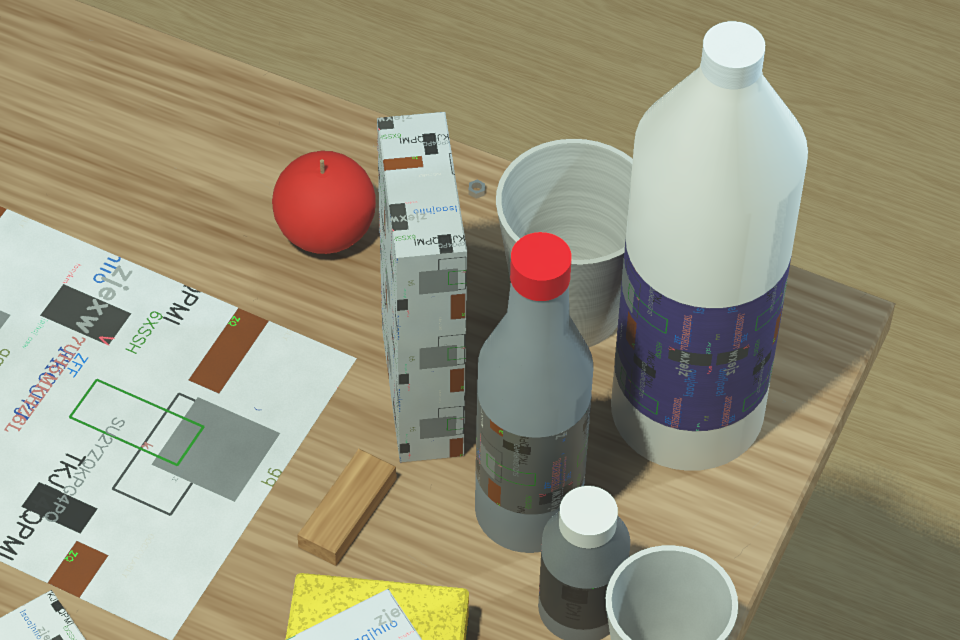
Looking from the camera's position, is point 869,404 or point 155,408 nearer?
point 155,408

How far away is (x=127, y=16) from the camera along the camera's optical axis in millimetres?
3035

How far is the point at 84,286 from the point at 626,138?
4.389 feet

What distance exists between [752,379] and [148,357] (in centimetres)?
35.3

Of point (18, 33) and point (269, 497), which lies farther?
point (18, 33)

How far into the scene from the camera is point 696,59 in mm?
3010

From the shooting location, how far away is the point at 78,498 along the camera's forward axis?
158.8cm

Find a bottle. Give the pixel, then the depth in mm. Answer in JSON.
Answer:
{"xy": [707, 258], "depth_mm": 1446}

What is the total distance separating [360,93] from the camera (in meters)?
2.976

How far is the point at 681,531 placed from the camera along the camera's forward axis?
158.1 cm

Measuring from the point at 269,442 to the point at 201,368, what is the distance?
2.58 inches

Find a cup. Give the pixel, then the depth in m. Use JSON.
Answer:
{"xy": [578, 212], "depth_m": 1.654}

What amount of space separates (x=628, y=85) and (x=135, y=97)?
1285mm

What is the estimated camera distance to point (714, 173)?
1.407 meters

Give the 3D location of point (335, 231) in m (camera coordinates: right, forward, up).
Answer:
(-0.084, 1.656, 0.051)

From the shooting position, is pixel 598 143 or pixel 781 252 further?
pixel 598 143

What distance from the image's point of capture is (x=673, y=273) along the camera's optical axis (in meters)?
1.465

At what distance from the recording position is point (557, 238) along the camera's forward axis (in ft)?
4.623

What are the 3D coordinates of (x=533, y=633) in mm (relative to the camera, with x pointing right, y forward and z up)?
(29, 1542, -170)
